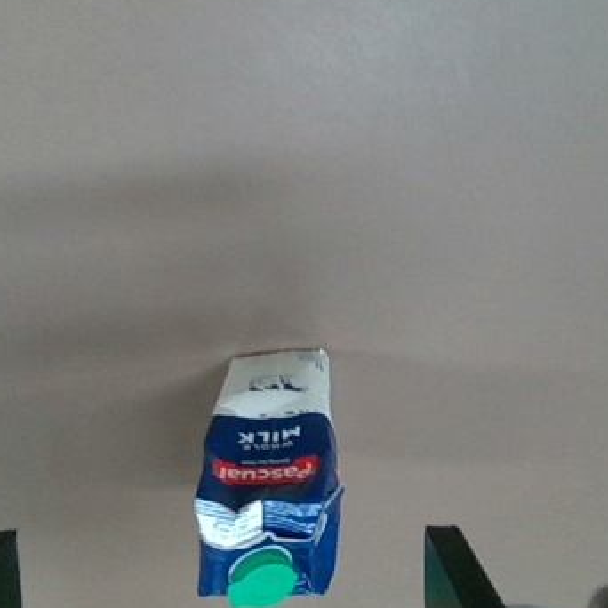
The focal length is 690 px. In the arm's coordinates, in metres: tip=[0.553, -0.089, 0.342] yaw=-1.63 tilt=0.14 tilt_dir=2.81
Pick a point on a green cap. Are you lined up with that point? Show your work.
Green cap: at (265, 575)
Going straight down, the gripper lands at: (264, 253)
Error right in the picture: about 0.004 m
Error up in the picture: about -0.119 m
Picture right, in the arm's axes = (cos(yaw), sin(yaw)) = (cos(-1.63), sin(-1.63)) = (-0.059, -0.998)
Picture up, in the arm's axes = (-sin(yaw), cos(yaw)) = (0.998, -0.059)
Move = error right * picture right + error up * picture up = 0.004 * (-0.059, -0.998) + (-0.119) * (0.998, -0.059) = (-0.119, 0.003) m
Goal = tip + move = (0.553, -0.089) + (-0.119, 0.003) = (0.434, -0.086) m
Length of the move = sqrt((-0.119)^2 + 0.003^2) = 0.119 m
Lined up (within 0.02 m)? 0.119 >= 0.02, so no
